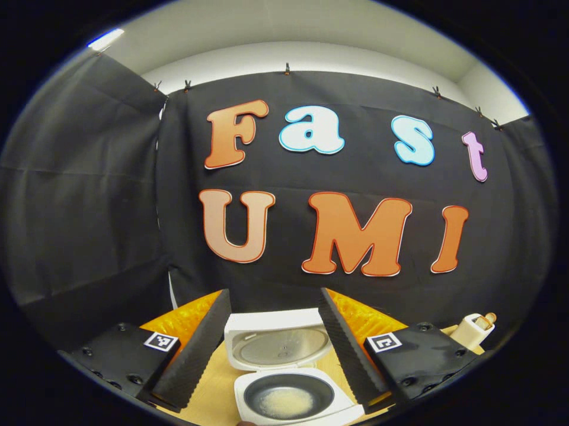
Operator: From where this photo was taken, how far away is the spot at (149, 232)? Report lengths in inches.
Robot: 26.4 inches
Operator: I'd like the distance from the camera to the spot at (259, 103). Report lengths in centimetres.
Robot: 65.4 centimetres
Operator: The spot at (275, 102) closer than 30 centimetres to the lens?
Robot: No
